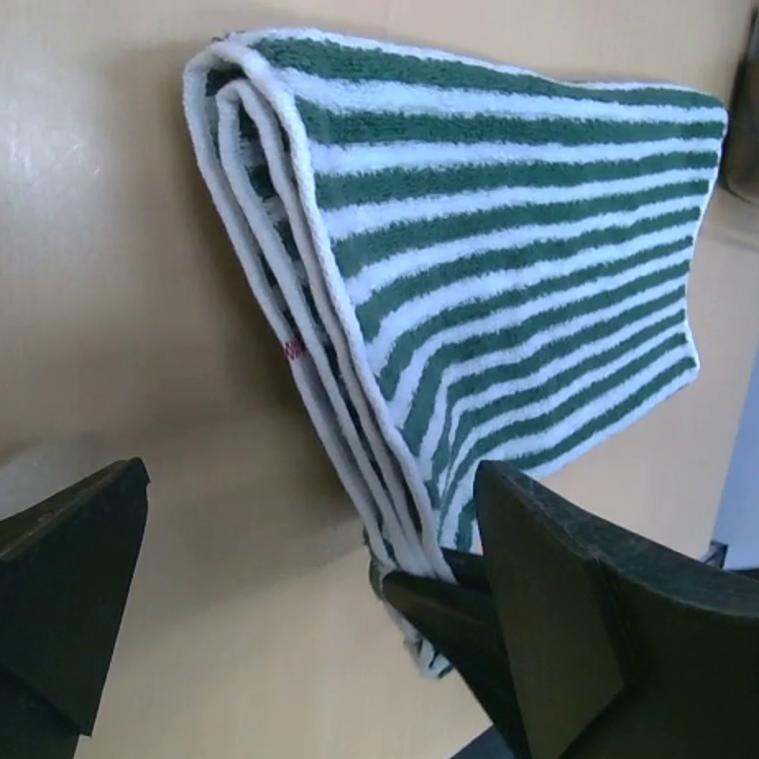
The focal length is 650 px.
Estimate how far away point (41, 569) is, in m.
0.099
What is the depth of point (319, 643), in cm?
25.8
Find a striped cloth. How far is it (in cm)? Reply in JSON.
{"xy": [464, 230], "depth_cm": 22.0}
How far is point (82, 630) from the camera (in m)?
0.115
